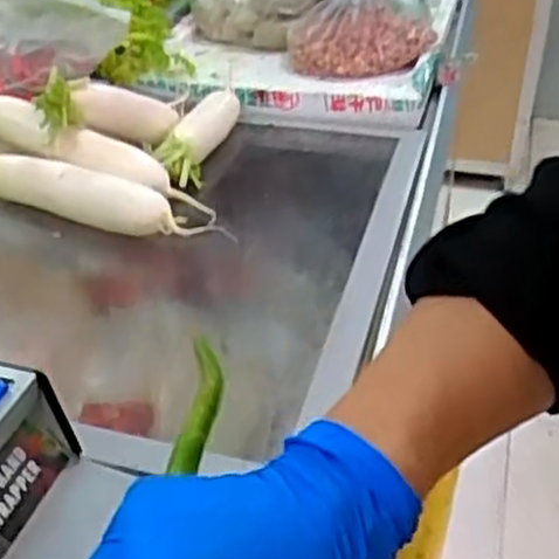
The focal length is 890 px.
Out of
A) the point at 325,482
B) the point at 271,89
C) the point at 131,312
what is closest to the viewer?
the point at 325,482

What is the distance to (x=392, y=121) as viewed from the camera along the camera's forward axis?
1216 millimetres

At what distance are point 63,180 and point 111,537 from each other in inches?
27.23

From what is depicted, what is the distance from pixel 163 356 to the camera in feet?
3.133

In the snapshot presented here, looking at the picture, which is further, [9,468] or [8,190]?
[8,190]

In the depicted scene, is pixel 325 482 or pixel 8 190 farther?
pixel 8 190

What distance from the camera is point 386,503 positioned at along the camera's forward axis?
12.91 inches

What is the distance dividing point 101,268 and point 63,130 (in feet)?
0.656

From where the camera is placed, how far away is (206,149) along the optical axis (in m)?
1.098

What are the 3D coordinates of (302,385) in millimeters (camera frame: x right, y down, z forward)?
(24, 119, 1018)

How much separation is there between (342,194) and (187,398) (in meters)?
0.376

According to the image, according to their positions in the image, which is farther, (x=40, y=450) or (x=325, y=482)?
(x=40, y=450)

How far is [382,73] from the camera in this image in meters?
1.366

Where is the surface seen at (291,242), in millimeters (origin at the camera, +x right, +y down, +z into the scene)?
(14, -47, 1134)

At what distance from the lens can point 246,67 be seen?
138.9 cm

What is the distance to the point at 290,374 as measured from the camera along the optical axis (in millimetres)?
1022

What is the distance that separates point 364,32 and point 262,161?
0.366 m

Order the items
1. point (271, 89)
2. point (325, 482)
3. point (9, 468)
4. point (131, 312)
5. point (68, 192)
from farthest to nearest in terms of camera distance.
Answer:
point (271, 89)
point (131, 312)
point (68, 192)
point (9, 468)
point (325, 482)

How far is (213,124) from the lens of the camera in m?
1.147

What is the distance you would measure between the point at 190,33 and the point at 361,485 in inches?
50.68

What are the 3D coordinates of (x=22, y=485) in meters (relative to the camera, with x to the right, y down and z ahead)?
(-0.153, 0.123, 0.522)

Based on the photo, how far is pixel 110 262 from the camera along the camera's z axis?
3.635 ft

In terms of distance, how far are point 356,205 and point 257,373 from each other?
0.281 meters
